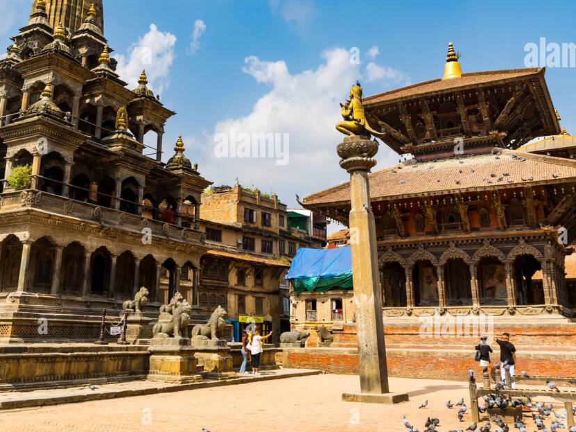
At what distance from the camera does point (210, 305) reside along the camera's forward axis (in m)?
48.0

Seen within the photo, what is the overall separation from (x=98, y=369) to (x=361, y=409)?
8.62 m

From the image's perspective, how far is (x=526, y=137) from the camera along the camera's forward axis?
29.7m

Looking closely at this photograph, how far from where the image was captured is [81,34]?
3616cm

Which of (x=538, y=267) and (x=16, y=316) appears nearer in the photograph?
(x=16, y=316)

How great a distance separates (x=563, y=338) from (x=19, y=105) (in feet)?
106

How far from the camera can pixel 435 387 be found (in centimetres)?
1804

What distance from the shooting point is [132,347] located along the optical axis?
19.3 m

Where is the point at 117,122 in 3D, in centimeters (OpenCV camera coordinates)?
(-1094, -599, 3340)

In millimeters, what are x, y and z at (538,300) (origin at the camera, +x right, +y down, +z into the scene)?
(12721, 4259, 28729)

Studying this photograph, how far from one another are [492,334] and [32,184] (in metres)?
22.1

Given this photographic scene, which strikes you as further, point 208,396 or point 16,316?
point 16,316

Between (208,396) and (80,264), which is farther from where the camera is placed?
(80,264)

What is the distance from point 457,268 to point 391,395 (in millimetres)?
13417

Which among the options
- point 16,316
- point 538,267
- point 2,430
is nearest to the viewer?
point 2,430

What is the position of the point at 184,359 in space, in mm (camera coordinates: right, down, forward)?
(-3404, 4680, 17740)

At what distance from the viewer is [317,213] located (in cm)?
2717

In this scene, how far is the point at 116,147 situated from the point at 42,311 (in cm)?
1184

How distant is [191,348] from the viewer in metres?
18.4

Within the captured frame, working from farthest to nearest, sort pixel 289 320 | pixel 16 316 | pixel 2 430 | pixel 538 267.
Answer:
pixel 289 320 > pixel 538 267 > pixel 16 316 > pixel 2 430

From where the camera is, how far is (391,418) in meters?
11.0

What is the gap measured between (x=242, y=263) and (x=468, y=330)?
100ft

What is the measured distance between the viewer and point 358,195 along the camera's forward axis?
1449 cm
